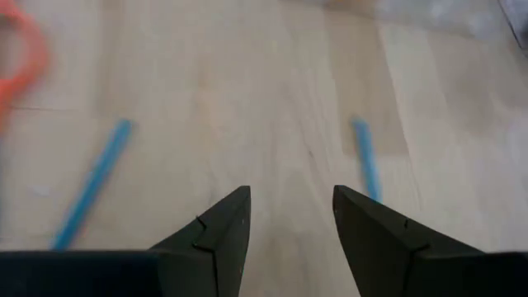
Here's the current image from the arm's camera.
(1) What is the projected distance from the fingertips to the thin blue brush near (116, 143) along the approach direction? A rough figure will do.
Solution: about 3 cm
(2) What's the camera depth reading for the orange scissors? A rough figure will do.
Solution: about 13 cm
(3) Before grasping, in my camera's picture, do I need to go up or down to point straight at the thin blue brush near (116, 143)?
Solution: up
(4) Gripper needs to face the orange scissors. What's the shift across and up/down? A rough figure will do.
Solution: 14 cm left / 4 cm up
(5) What direction, left or right, puts the gripper in line with the thin blue brush near (116, 143)?
Solution: left
